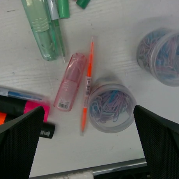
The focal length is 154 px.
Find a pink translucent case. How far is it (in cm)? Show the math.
Location: (69, 81)
Endpoints: (60, 110), (81, 53)
Apparent size = sqrt((81 - 60)**2 + (110 - 53)**2) = 61 px
Real size ~ 8.4 cm
Depth = focal length * real size / apparent size = 154 * 8.4 / 61 = 21.2 cm
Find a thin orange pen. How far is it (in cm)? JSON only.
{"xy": [89, 70], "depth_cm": 20.4}
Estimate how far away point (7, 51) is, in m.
0.20
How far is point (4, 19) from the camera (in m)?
0.18
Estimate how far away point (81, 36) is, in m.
0.19
